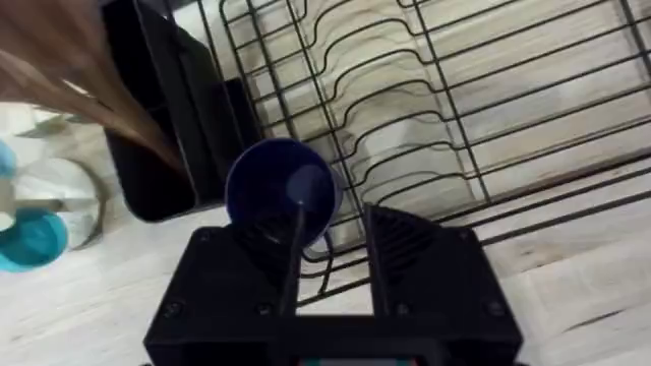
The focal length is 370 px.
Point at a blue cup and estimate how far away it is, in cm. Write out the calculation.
Pixel: (35, 239)
Edge pixels: (33, 208), (33, 268)
Size in the image = 268 - 208 = 60 px
Actual size: about 5.5 cm
Depth = focal length * actual size / size in the image = 370 * 5.5 / 60 = 33.9 cm
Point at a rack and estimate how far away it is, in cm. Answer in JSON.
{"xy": [469, 107], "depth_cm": 34.6}
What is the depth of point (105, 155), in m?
0.399
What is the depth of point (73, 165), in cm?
39.4
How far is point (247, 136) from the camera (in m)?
0.339
